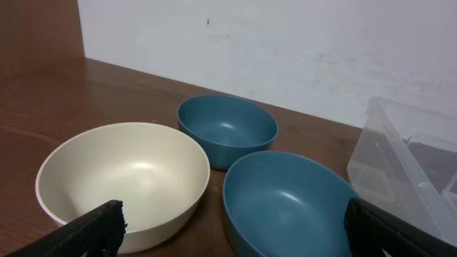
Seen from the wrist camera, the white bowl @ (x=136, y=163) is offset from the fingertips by 13.2cm to the left.
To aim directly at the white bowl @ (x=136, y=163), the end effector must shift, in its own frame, down.
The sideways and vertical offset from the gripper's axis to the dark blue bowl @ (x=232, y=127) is 0.5cm to the right and 13.0cm down.
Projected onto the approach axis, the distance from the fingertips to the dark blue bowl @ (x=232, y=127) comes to 34.8cm.
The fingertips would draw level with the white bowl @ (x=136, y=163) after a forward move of 20.0cm.
